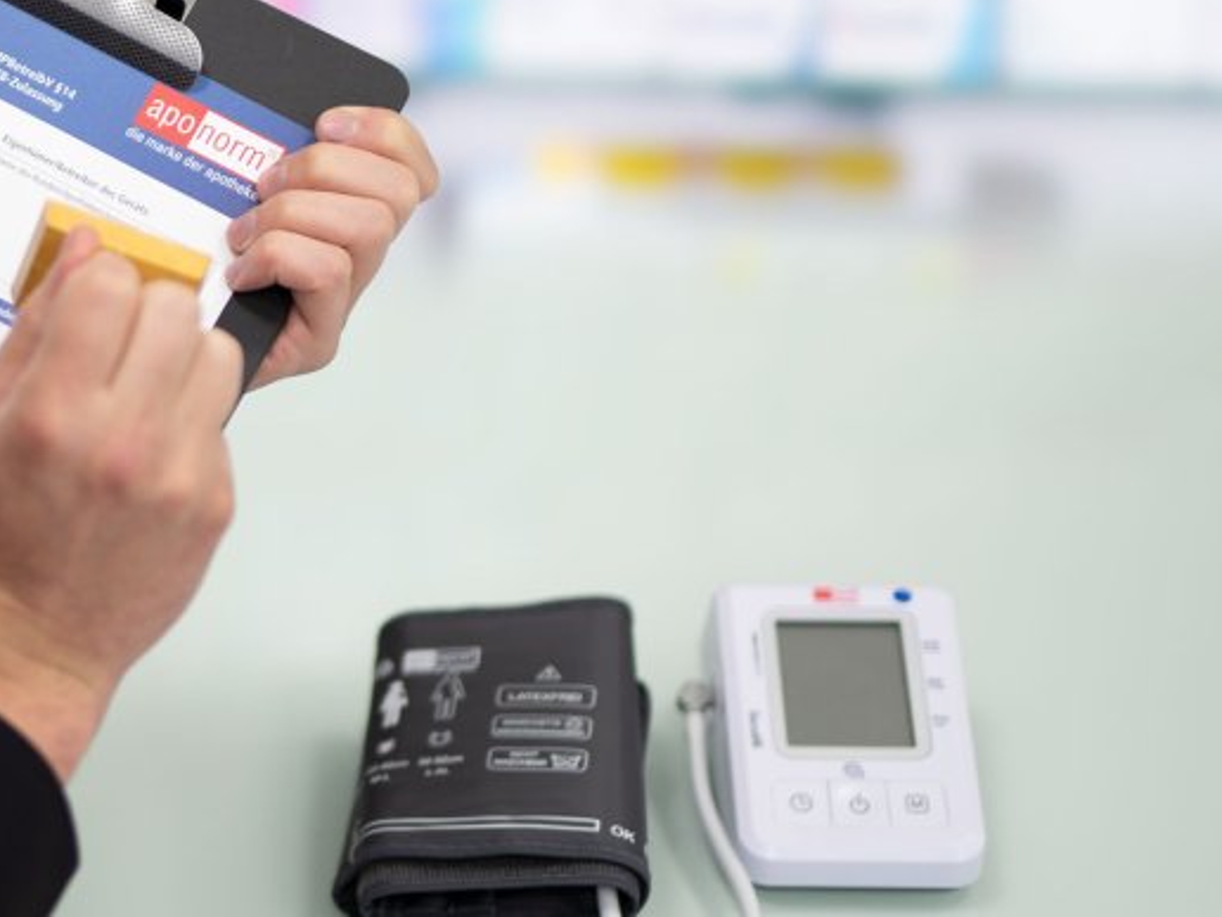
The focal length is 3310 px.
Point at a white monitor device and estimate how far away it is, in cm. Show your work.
Location: (844, 738)
Opposite edges: (785, 586), (901, 887)
Span in the image = √((901 − 785)² + (887 − 586)²) = 323 px
Real span ≈ 12.5 cm
Distance = focal length × real span ÷ span in the image = 3310 × 12.5 ÷ 323 = 128.1 cm
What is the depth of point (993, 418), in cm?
149.6
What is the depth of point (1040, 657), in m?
1.374
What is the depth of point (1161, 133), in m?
1.713
